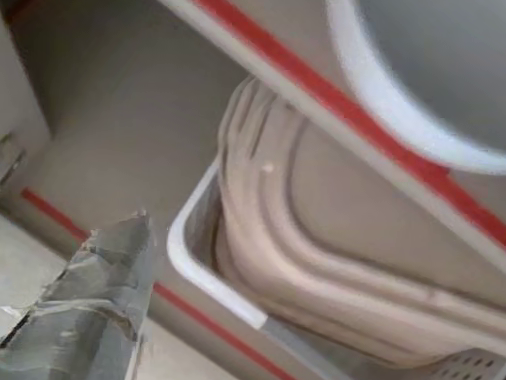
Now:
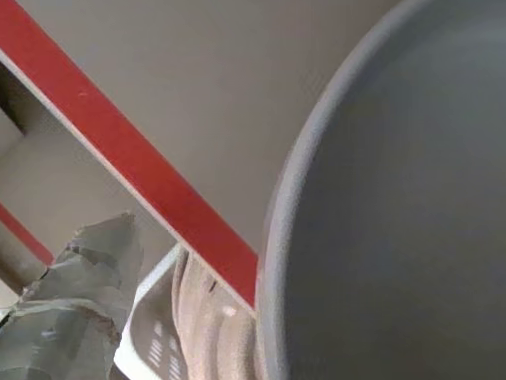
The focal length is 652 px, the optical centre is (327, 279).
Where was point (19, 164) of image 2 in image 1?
[51, 167]
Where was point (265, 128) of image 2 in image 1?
out of view
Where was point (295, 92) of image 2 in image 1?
out of view
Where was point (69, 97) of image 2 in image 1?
out of view
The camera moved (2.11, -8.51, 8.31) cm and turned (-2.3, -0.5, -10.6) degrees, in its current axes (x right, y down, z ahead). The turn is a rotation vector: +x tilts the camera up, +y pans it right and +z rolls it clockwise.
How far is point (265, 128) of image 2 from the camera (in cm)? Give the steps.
Match in image 1: out of view, so can't triangulate
Depth by eye ≈ 14.4 cm
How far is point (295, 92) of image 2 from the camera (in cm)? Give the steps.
Match in image 1: out of view, so can't triangulate
Depth by eye ≈ 14.5 cm
